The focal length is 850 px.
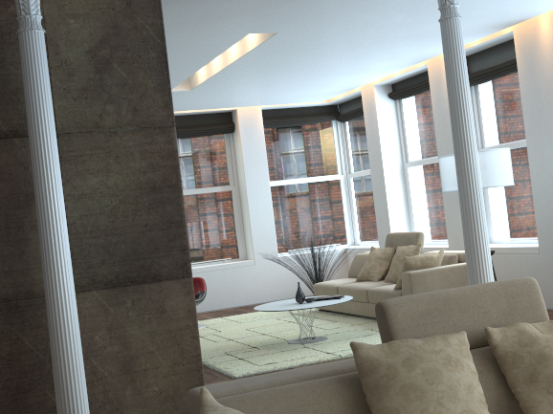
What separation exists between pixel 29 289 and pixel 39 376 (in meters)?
0.54

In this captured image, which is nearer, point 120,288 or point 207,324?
point 120,288

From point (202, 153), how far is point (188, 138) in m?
0.32

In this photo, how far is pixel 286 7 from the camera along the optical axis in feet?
22.5

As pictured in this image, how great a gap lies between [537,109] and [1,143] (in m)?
5.79

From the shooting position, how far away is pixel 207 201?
13065mm

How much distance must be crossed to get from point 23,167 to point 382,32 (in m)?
4.29

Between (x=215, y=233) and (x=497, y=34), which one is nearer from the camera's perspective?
(x=497, y=34)

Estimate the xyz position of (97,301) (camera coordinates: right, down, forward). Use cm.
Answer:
(-114, 60, 536)

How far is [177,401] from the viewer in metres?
5.52

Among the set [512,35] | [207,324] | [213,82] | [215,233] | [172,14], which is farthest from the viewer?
[215,233]

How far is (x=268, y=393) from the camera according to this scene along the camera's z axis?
3212 millimetres

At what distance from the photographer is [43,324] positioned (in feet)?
17.2

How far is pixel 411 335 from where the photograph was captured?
3.49m

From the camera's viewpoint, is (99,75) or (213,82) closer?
(99,75)

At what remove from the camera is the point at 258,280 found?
1296 centimetres

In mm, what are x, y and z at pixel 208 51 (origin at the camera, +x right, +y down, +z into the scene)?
(-667, -1519, 8249)

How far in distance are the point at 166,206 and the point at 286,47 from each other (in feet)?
11.4

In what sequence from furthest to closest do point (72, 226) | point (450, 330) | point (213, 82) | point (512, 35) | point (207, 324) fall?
point (207, 324) → point (213, 82) → point (512, 35) → point (72, 226) → point (450, 330)

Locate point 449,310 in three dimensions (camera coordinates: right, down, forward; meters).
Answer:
(0.72, 0.43, 3.58)

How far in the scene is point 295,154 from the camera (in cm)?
1367

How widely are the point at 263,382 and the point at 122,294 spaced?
229cm

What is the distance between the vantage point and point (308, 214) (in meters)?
13.7
